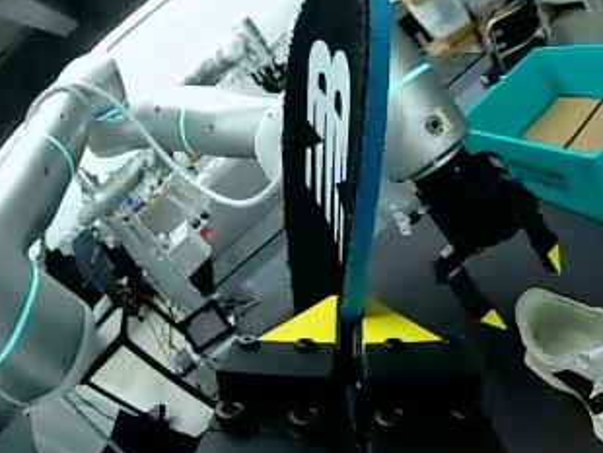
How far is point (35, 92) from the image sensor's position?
410.5 centimetres

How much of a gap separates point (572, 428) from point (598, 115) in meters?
0.614

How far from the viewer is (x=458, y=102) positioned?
1300mm

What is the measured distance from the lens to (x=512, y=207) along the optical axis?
34.3 cm

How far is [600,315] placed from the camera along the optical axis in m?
0.340

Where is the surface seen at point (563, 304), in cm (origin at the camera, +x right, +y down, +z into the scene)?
(28.7, 10.1, 38.9)

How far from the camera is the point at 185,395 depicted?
2502mm

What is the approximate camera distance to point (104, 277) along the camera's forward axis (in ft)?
7.147

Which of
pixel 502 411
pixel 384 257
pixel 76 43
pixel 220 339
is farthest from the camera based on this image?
pixel 76 43

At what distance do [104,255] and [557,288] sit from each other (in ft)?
7.340

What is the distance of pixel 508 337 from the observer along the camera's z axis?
1.660ft

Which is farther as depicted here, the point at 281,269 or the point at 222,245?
the point at 222,245

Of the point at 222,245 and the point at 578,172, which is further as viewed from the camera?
the point at 222,245

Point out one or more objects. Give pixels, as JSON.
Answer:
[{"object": "insole", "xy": [335, 139]}]

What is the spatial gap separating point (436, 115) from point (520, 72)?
580 millimetres

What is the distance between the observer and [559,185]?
0.543m

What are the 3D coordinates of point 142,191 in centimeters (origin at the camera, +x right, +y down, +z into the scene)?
(-187.4, -34.8, 456.8)

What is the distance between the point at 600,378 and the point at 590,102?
0.646 meters
